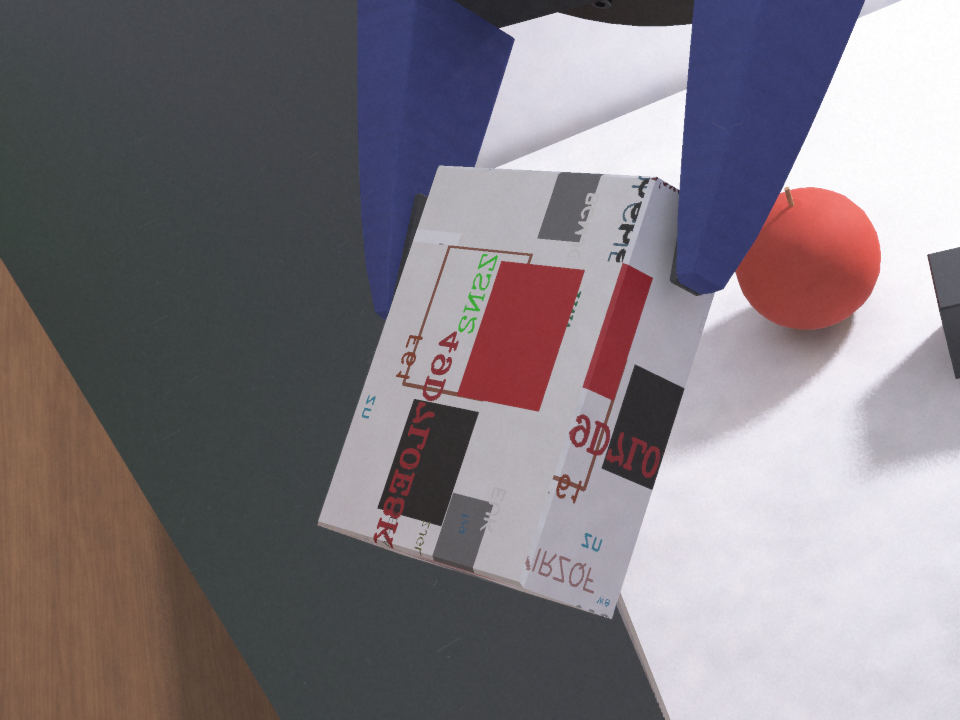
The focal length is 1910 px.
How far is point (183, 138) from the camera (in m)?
3.430
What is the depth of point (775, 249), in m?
0.885
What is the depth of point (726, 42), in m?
0.356
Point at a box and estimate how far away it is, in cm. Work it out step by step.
Pixel: (524, 382)
Edges: (464, 573), (590, 173)
Apparent size = sqrt((590 - 464)^2 + (573 - 173)^2) = 419 px
Physical size ≈ 8.1 cm
Depth = focal length * physical size / apparent size = 1910 * 8.1 / 419 = 36.9 cm
